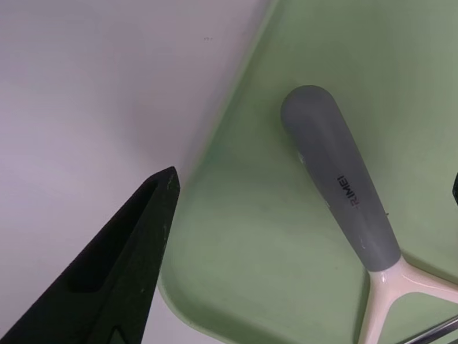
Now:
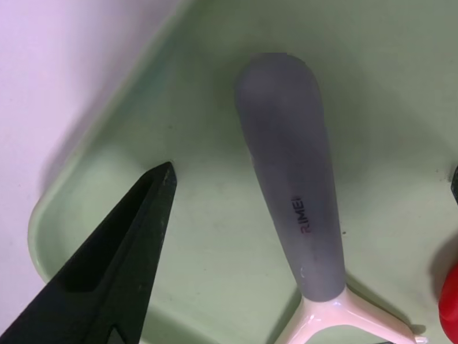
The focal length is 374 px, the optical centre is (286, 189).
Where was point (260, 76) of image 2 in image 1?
[296, 102]
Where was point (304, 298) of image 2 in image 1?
[371, 273]
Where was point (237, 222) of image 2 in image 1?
[303, 227]
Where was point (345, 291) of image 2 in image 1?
[402, 259]
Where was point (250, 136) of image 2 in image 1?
[299, 145]
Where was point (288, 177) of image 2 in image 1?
[331, 165]
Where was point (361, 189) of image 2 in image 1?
[389, 176]
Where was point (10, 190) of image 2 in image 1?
hidden
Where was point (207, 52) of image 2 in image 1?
[257, 106]
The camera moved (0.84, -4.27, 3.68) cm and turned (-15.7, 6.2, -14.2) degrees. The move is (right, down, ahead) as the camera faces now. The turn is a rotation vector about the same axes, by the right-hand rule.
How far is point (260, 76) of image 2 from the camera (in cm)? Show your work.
Same point in image 1: (296, 102)
Lens distortion: small
Without the rotation = (296, 102) rotated by (15.7, -6.2, 14.2) degrees = (292, -15)
Parallax in y = -15 - 76 = -91 px
Pixels from centre = -15 - 189 = -204 px
Depth = (focal length × move down - pixels from centre × move ahead) / parallax = (374 × (-4.27) - (-204) × 3.68) / (-91) = (-1596.98 - (-750.72)) / (-91) = -846.26 / (-91) = 9.3 cm
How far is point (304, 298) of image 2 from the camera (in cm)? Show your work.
Same point in image 1: (371, 273)
Lens distortion: small
Without the rotation = (371, 273) rotated by (15.7, -6.2, 14.2) degrees = (318, 182)
Parallax in y = 182 - 298 = -116 px
Pixels from centre = 182 - 189 = -7 px
Depth = (focal length × move down - pixels from centre × move ahead) / parallax = (374 × (-4.27) - (-7) × 3.68) / (-116) = (-1596.98 - (-25.76)) / (-116) = -1571.22 / (-116) = 13.5 cm
